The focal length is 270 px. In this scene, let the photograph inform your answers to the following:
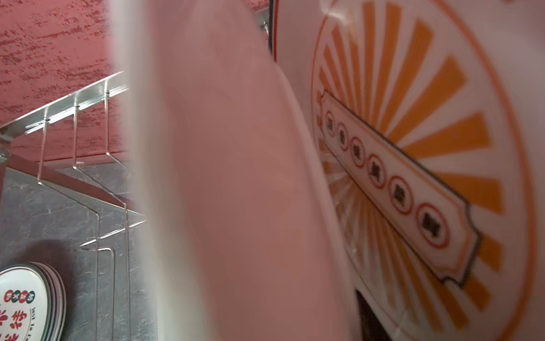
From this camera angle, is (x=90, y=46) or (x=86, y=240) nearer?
(x=90, y=46)

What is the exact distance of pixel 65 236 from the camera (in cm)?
57.5

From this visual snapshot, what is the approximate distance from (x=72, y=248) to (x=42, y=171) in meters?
0.420

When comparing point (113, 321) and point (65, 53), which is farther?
point (113, 321)

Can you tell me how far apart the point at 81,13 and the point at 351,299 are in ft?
1.257

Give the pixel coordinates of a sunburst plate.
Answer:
(430, 171)

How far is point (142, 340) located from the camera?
461mm

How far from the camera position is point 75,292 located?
52.4cm

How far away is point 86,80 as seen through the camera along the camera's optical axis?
413 millimetres

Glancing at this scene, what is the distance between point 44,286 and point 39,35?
38.7 cm

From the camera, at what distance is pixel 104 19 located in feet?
1.029

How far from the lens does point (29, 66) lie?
1.273 feet

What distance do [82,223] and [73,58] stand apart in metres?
0.333

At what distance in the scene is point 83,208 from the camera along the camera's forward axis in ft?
1.931

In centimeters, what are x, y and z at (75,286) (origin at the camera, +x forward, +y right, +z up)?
(52.8, -35.6, -19.5)

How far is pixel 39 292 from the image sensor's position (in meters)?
0.504

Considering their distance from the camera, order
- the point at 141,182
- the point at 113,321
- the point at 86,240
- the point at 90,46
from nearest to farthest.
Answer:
the point at 141,182, the point at 90,46, the point at 113,321, the point at 86,240

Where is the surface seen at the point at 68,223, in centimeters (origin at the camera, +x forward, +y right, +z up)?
(58.5, -41.3, -10.0)
